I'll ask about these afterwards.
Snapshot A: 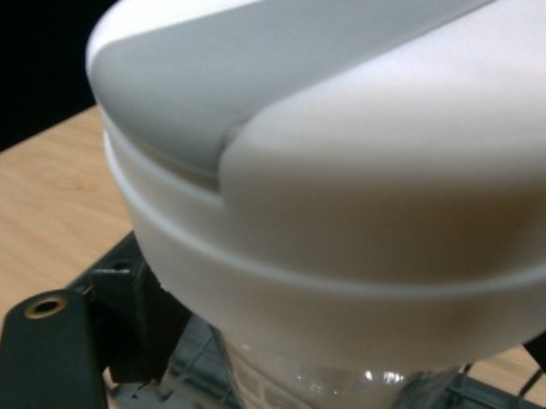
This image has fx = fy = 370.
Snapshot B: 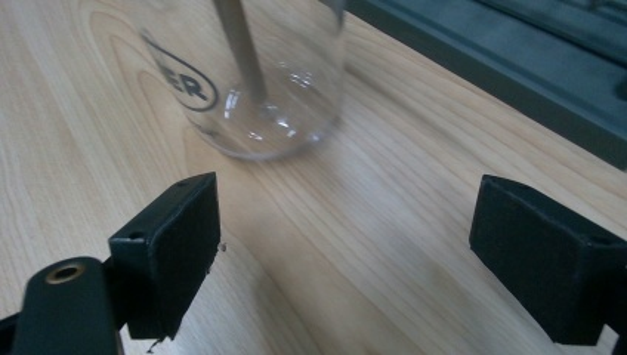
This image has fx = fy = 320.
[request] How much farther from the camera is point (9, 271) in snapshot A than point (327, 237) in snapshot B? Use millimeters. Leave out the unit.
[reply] 202
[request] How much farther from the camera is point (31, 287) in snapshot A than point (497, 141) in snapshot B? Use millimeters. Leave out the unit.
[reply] 169
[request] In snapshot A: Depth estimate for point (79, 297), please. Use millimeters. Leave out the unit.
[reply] 69
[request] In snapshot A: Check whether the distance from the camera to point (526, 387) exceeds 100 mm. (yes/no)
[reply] Yes
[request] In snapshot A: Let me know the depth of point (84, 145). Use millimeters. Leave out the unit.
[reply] 480
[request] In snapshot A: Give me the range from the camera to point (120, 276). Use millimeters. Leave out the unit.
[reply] 70
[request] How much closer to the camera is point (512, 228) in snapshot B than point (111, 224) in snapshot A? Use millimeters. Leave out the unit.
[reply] 287
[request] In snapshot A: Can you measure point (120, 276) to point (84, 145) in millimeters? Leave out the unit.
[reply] 467
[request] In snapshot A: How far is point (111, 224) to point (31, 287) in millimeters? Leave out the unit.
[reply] 82
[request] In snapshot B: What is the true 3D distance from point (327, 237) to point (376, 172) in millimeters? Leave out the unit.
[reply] 36
